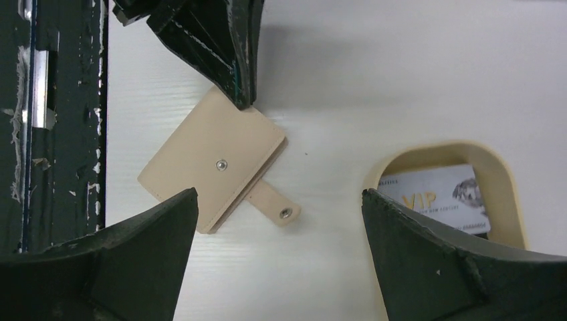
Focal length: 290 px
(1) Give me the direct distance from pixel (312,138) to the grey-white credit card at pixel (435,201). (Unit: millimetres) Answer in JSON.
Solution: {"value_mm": 109}
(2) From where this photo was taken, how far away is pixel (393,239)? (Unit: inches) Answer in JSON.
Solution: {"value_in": 4.2}
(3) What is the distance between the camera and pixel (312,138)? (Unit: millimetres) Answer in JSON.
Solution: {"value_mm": 247}
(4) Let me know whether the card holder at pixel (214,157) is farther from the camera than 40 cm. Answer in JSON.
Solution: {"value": false}
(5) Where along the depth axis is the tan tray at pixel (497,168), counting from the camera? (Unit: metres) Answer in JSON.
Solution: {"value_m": 0.207}
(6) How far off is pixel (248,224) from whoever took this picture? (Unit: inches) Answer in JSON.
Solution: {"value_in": 9.5}
